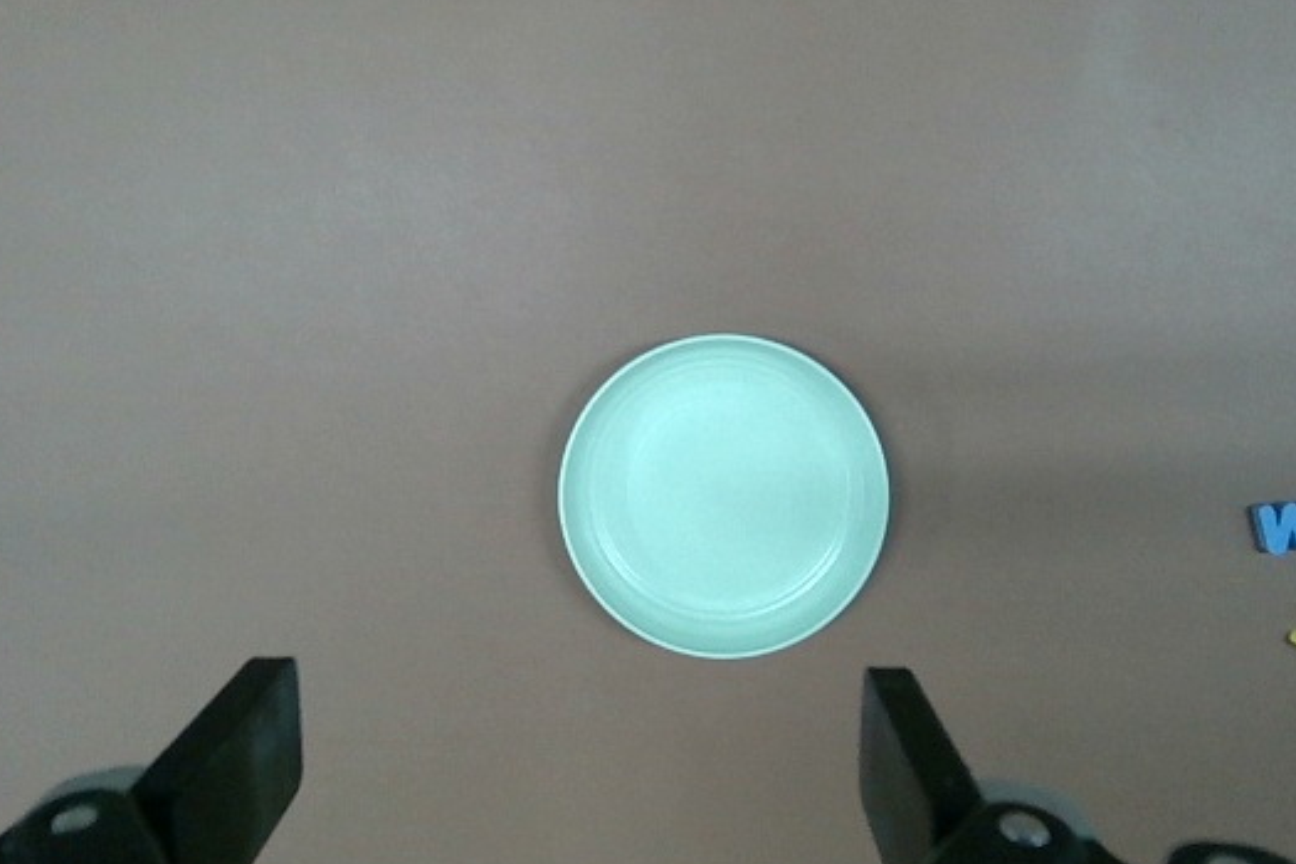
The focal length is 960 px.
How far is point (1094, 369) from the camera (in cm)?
58.9
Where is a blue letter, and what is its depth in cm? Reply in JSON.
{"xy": [1279, 522], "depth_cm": 58.5}
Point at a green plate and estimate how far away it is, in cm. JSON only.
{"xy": [724, 497], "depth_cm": 60.2}
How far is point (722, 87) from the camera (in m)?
0.588
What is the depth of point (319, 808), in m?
0.633
